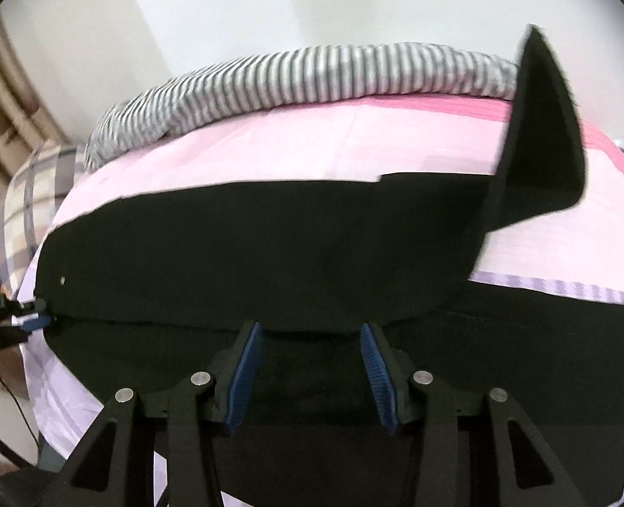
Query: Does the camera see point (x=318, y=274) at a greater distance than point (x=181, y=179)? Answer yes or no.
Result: no
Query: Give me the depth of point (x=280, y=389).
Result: The camera is 16.8 cm from point (x=280, y=389).
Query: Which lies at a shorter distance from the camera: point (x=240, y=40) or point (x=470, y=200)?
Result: It's point (x=470, y=200).
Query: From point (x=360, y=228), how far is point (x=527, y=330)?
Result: Just about 16.0 cm.
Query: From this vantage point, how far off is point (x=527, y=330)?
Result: 14.6 cm.
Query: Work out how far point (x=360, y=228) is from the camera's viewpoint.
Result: About 21.5 cm.
